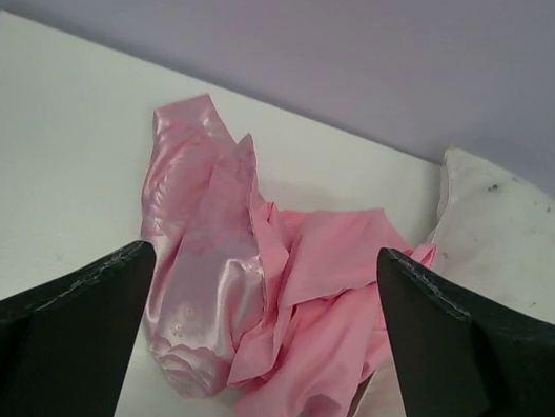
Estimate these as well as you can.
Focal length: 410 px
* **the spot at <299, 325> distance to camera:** 37.8 cm
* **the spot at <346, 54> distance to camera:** 51.8 cm
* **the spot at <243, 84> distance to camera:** 58.9 cm
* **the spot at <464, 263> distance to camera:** 49.1 cm
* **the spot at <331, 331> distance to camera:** 36.7 cm
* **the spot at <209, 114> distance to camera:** 55.8 cm
